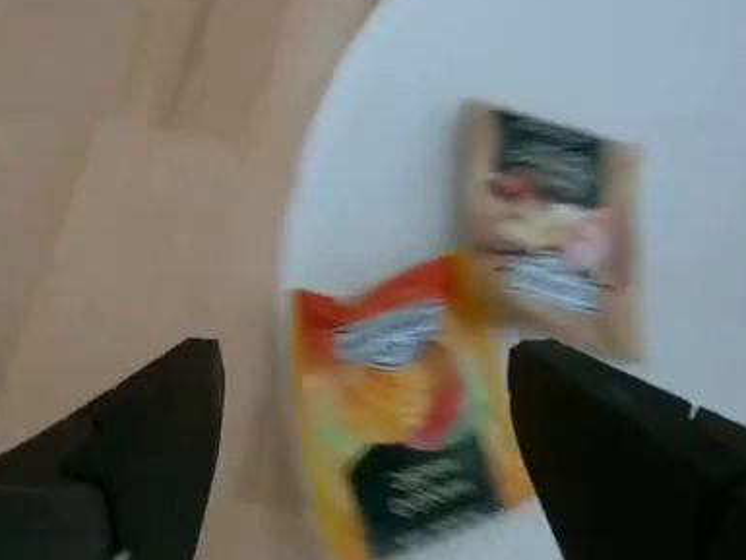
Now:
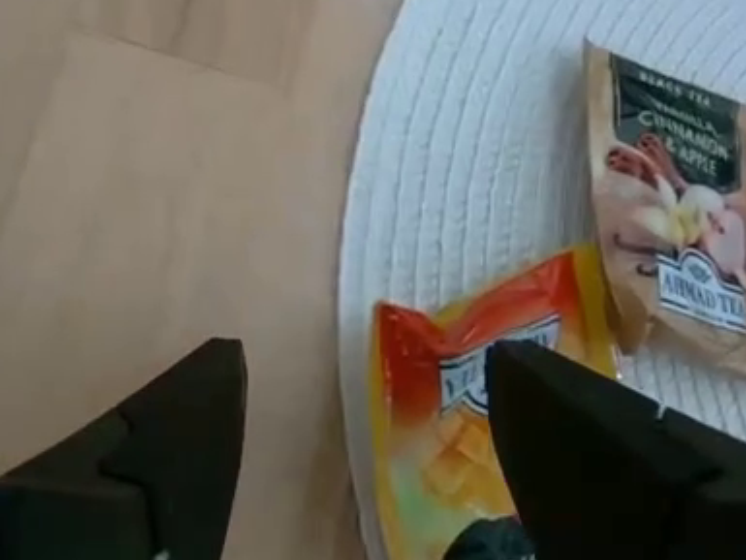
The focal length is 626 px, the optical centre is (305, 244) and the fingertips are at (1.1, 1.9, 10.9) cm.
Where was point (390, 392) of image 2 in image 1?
[306, 352]
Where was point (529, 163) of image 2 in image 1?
[419, 191]
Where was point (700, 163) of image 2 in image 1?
[565, 188]
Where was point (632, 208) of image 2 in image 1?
[500, 222]
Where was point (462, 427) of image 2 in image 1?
[364, 379]
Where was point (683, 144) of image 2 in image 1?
[549, 174]
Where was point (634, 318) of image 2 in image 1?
[488, 301]
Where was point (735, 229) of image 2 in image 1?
[596, 237]
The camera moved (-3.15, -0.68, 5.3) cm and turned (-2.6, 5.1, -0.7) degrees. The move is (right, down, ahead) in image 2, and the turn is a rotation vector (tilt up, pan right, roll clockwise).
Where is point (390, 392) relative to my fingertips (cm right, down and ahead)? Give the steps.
Match in image 1: (306, 352)
Lens distortion: small
Without the rotation = (306, 352) rotated by (2.6, -5.1, 0.7) degrees = (249, 323)
Disparity in x = 249 - 390 = -141 px
Pixels from centre = 249 - 305 = -56 px
Depth = (focal length * move right - pixels from centre * move ahead) / disparity = (626 * (-3.15) - (-56) * 5.3) / (-141) = (-1971.9 - (-296.8)) / (-141) = -1675.1 / (-141) = 11.9 cm
Right of the camera = (x - centre x) * depth / focal length = (390 - 305) * 11.9 / 626 = 1.6 cm
Down from the camera = (y - centre y) * depth / focal length = (392 - 244) * 11.9 / 626 = 2.8 cm
From the fingertips = (right, down, depth) - fingertips = (1.6, 2.8, 11.9) - (1.1, 1.9, 10.9) = (0.5, 0.9, 1.0) cm
Is that point where the fingertips would close? maybe
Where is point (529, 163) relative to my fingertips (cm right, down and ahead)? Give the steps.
Match in image 1: (419, 191)
Lens distortion: small
Without the rotation = (419, 191) rotated by (2.6, -5.1, 0.7) degrees = (363, 164)
Disparity in x = 363 - 529 = -166 px
Pixels from centre = 363 - 305 = 58 px
Depth = (focal length * move right - pixels from centre * move ahead) / disparity = (626 * (-3.15) - 58 * 5.3) / (-166) = (-1971.9 - 307.4) / (-166) = -2279.3 / (-166) = 13.7 cm
Right of the camera = (x - centre x) * depth / focal length = (529 - 305) * 13.7 / 626 = 4.9 cm
Down from the camera = (y - centre y) * depth / focal length = (163 - 244) * 13.7 / 626 = -1.8 cm
From the fingertips = (right, down, depth) - fingertips = (4.9, -1.8, 13.7) - (1.1, 1.9, 10.9) = (3.8, -3.7, 2.8) cm
Is that point where the fingertips would close? no
